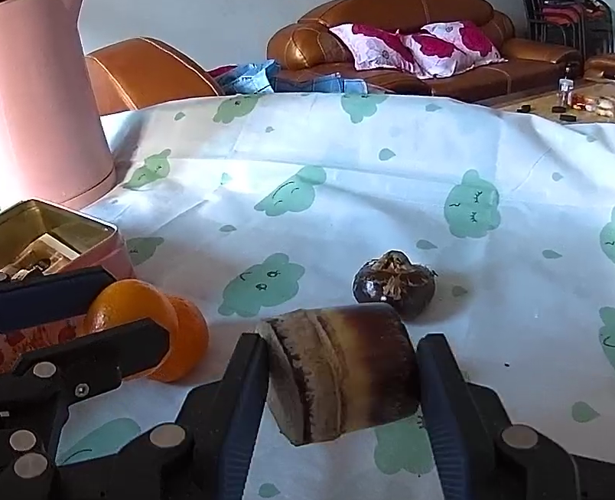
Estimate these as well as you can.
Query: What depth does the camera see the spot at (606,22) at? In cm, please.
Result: 306.7 cm
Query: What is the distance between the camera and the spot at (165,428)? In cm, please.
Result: 8.3 cm
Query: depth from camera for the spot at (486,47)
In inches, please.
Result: 108.0 in
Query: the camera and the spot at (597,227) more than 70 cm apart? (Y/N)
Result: N
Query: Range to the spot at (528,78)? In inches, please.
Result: 101.9 in
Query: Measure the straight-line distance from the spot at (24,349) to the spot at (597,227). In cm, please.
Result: 37.7 cm
